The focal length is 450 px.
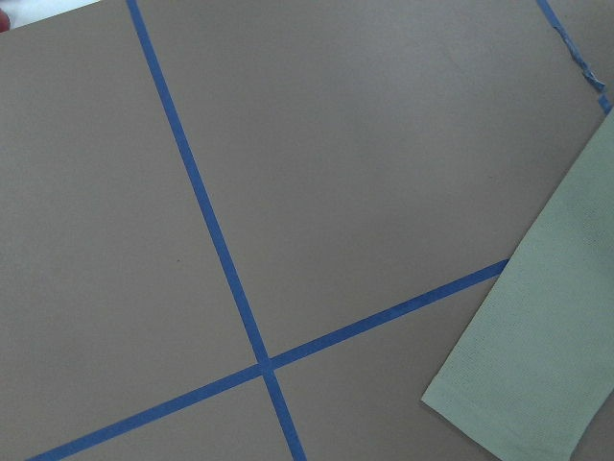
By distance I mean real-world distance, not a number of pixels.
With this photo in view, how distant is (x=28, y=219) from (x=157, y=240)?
118 millimetres

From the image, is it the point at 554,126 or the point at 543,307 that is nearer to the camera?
the point at 543,307

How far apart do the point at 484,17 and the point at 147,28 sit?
0.343 meters

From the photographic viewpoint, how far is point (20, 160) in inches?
16.13

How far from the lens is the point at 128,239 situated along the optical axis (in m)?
0.395

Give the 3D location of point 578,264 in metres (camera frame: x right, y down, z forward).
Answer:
(0.243, 0.028, 0.400)

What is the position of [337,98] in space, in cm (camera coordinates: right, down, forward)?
(2.9, -13.1, 43.3)

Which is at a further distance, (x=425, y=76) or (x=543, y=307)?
(x=425, y=76)

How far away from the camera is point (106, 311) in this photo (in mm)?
380

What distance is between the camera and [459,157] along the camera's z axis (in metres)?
0.422

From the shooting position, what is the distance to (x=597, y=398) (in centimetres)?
37.4

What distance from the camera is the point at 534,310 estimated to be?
389 mm

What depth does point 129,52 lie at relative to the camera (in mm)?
438

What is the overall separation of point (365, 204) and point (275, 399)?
0.186 metres

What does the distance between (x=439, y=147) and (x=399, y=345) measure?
0.188 meters

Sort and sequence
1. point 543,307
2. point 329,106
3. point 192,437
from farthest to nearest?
point 329,106, point 543,307, point 192,437

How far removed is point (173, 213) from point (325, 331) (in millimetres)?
171

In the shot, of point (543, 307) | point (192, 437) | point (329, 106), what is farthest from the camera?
point (329, 106)

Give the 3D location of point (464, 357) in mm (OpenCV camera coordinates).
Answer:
(133, 106, 379)

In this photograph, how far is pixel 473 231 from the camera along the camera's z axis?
1.330ft

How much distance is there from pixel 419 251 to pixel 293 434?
7.44 inches

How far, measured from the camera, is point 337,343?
1.245 ft

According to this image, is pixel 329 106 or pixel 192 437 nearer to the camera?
pixel 192 437
